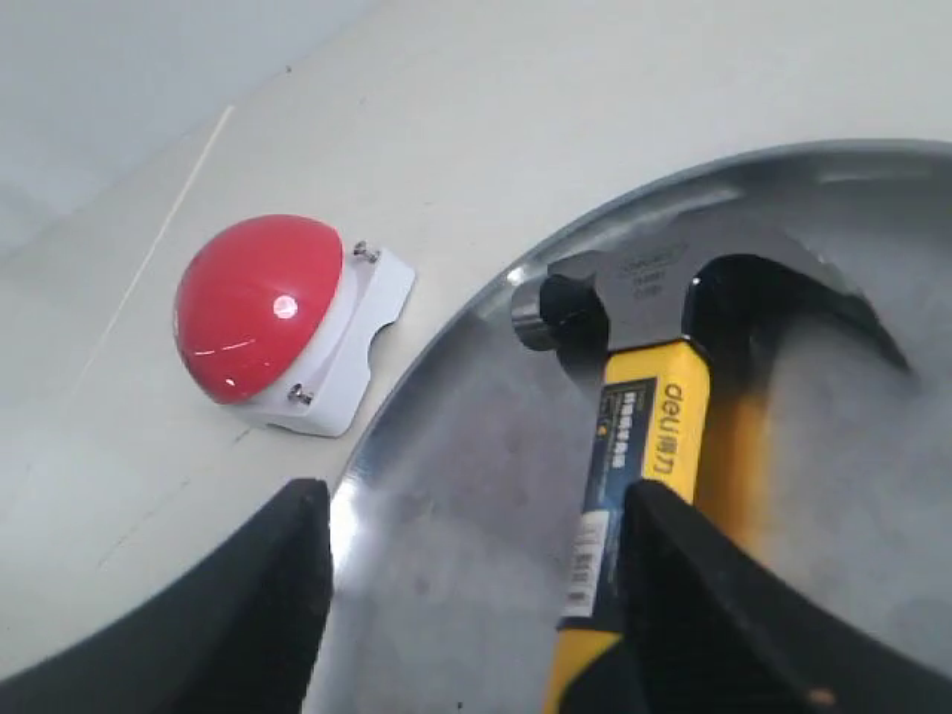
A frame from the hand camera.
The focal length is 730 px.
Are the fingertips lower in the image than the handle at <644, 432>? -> yes
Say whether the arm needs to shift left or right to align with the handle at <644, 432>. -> right
